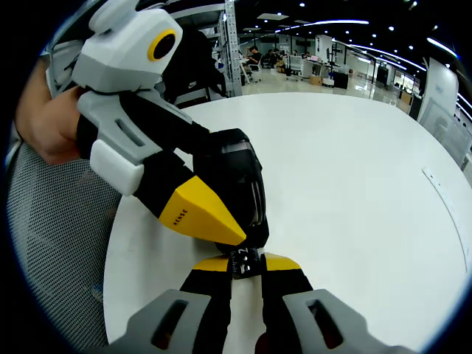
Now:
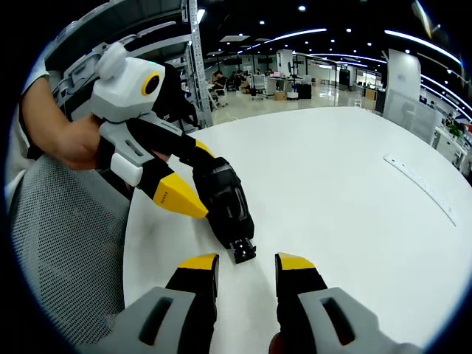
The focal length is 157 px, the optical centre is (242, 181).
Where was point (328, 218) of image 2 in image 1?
[362, 237]
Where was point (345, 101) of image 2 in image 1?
[380, 99]
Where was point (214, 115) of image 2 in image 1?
[246, 89]
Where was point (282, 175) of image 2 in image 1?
[314, 165]
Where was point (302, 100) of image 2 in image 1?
[337, 89]
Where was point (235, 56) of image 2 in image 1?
[272, 34]
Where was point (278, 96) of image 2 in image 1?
[313, 81]
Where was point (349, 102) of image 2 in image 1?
[383, 101]
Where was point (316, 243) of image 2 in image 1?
[341, 270]
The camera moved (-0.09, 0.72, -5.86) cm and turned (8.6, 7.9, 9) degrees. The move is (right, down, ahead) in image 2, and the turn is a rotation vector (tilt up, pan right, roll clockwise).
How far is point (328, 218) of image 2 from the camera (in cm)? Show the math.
Same point in image 1: (362, 237)
Lens distortion: too large to triangulate
Estimated depth ≈ 18.7 cm
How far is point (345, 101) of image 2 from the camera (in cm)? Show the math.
Same point in image 1: (380, 99)
Lens distortion: too large to triangulate
Estimated depth ≈ 374.7 cm
